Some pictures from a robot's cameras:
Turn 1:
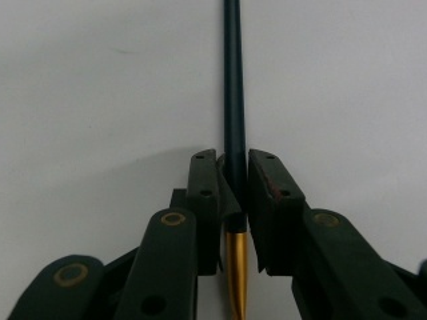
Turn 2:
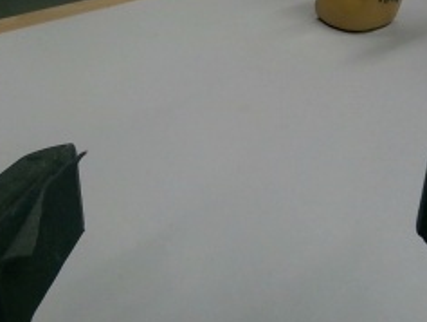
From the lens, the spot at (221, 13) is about 16.2 inches away.
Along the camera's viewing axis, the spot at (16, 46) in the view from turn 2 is 13.5 inches out.
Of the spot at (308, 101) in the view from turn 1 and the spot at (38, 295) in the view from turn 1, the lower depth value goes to the spot at (38, 295) in the view from turn 1.
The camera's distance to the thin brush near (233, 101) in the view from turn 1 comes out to 4.2 inches.
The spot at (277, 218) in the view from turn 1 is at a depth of 2.7 inches.
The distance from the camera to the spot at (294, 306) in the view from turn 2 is 6.3 inches.
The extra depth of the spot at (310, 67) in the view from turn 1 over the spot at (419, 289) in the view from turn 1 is 2.3 inches.
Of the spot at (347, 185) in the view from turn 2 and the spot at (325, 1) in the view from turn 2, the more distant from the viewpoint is the spot at (325, 1) in the view from turn 2.
